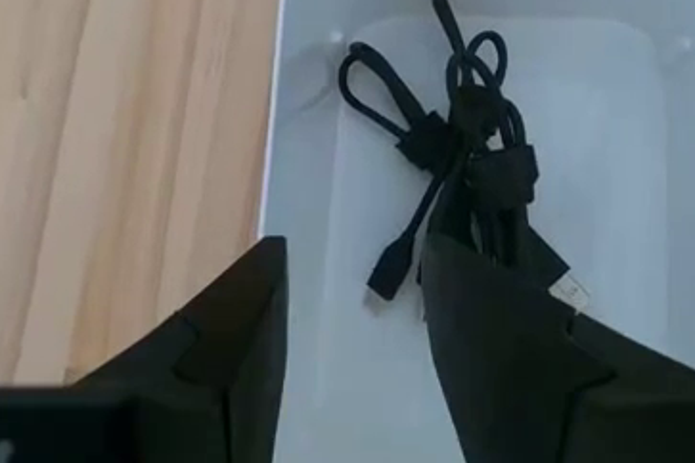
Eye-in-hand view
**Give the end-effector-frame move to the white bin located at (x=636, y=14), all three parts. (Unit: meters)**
Move 0.11 m right, 0.03 m up and 0.13 m forward.

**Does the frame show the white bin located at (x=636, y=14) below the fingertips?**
No.

